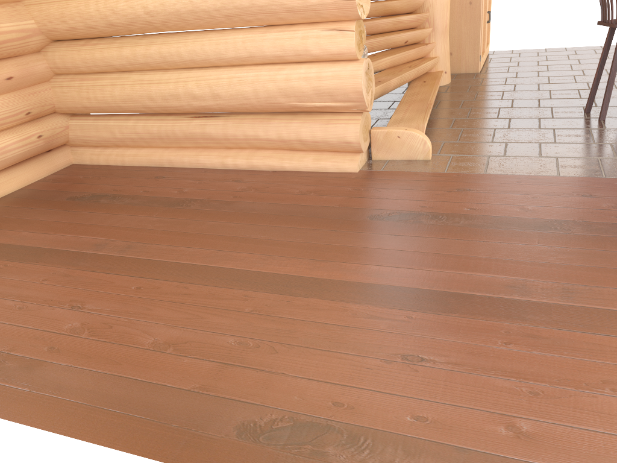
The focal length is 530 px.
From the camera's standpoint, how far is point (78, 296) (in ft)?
10.0

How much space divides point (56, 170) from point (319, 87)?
2862mm

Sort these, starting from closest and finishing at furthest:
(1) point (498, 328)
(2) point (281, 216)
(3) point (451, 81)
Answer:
1. (1) point (498, 328)
2. (2) point (281, 216)
3. (3) point (451, 81)

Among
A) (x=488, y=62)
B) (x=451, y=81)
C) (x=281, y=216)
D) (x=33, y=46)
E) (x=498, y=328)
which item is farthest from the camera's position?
(x=488, y=62)

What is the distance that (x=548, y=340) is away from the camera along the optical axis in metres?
2.30

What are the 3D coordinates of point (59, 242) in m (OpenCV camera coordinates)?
(-1.74, 0.08, 3.75)

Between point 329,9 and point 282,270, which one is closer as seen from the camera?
point 282,270

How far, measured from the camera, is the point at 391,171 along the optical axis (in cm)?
438

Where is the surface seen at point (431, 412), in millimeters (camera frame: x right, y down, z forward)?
(461, 678, 2007)

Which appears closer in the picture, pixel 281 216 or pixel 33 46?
pixel 281 216

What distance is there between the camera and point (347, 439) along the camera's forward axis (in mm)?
1928

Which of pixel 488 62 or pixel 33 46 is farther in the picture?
pixel 488 62

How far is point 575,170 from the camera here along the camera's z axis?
13.1ft

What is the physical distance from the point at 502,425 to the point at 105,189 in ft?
12.7

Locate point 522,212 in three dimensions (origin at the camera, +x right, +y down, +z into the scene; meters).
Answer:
(1.38, -0.12, 3.46)

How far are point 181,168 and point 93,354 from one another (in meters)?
2.74

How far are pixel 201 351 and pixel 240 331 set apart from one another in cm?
21

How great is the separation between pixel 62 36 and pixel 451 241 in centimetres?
406

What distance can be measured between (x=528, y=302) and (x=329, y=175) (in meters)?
2.22

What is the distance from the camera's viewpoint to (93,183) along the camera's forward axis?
16.0ft

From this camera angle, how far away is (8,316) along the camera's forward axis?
9.59 ft

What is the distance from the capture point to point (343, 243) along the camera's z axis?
10.9ft

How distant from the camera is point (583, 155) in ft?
14.0
